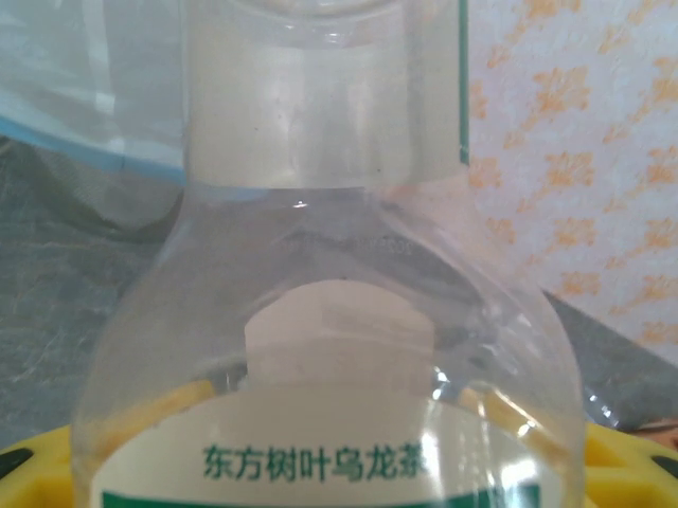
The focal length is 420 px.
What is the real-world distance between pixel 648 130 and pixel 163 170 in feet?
1.47

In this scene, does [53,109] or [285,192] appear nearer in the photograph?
[53,109]

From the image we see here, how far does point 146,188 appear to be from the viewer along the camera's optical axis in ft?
1.14

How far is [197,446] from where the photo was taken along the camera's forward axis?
2.38 inches

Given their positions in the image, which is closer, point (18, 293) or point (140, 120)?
point (140, 120)

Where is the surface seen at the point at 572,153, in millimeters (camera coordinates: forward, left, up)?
(447, -258, 109)

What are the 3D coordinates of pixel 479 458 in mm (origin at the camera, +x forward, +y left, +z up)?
(61, -21, -30)

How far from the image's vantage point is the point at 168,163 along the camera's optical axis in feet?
0.94

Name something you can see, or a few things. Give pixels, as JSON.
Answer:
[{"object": "green-label bottle", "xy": [339, 319]}]

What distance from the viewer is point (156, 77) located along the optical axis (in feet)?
0.72

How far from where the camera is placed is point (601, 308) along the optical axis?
23.11 inches

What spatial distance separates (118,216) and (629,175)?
51.8 centimetres

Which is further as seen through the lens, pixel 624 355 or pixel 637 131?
pixel 624 355

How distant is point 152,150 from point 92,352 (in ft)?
0.59

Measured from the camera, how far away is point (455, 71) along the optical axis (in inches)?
16.72

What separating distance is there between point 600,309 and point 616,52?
0.36 m

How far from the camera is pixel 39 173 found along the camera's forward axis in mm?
398

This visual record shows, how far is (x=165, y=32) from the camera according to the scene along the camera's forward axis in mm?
201
